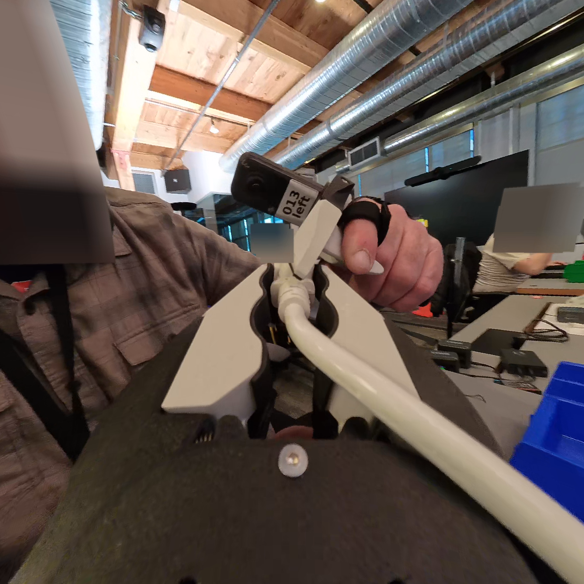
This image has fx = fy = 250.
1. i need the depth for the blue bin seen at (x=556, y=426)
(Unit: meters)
0.327 m
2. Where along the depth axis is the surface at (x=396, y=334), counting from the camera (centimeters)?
8.6 cm
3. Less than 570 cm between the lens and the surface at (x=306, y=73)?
Yes
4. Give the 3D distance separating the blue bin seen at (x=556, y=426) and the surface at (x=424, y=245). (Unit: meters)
0.359 m
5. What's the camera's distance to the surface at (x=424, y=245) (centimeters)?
18.8 cm
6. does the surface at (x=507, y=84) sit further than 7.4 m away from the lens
No
